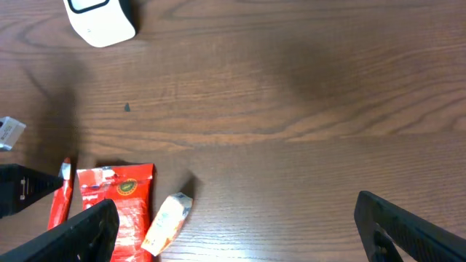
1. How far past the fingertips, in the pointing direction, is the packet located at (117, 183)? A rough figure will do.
Close to 21 centimetres.
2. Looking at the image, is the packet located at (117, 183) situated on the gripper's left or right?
Should be left.
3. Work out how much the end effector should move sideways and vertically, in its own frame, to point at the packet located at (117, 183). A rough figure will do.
The gripper should go 17 centimetres left and 14 centimetres down.
